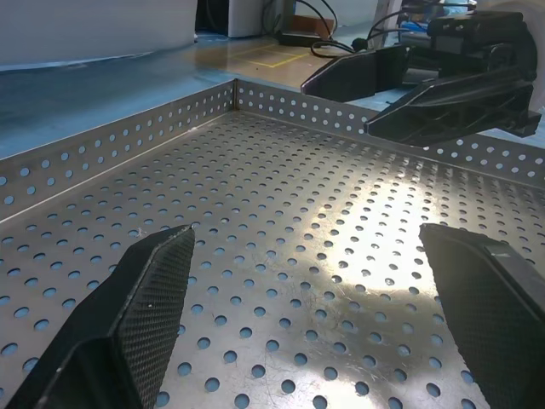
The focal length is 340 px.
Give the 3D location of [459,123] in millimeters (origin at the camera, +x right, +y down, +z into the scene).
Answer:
(84, -38, 150)

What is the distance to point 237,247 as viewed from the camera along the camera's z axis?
0.22 m

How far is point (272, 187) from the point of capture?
0.29 metres

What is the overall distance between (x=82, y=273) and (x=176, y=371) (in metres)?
0.08

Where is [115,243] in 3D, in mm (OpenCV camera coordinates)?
(-100, 23, 210)

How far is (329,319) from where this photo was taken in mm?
178

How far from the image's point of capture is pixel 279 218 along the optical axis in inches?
9.90

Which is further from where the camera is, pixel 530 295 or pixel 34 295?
pixel 34 295

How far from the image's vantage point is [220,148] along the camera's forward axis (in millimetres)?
342

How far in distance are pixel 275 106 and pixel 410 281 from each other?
0.28 meters

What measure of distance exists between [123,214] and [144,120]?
11.0 cm

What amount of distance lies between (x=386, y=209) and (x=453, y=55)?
0.409 feet

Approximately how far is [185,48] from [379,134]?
0.71m

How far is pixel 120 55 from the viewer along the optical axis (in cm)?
64.6

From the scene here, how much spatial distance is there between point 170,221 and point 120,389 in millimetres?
180

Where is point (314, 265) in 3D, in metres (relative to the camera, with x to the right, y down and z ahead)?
(0.026, 0.037, 0.212)

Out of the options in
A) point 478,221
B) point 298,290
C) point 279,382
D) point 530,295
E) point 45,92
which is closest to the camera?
point 530,295

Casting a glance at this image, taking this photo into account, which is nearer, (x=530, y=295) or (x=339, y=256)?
(x=530, y=295)

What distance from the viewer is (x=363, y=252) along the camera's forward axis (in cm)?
22.8

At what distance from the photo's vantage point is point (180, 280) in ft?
0.29

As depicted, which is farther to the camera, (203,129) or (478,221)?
(203,129)

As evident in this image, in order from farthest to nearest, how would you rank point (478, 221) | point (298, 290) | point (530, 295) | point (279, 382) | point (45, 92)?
point (45, 92)
point (478, 221)
point (298, 290)
point (279, 382)
point (530, 295)

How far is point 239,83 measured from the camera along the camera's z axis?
42.2cm
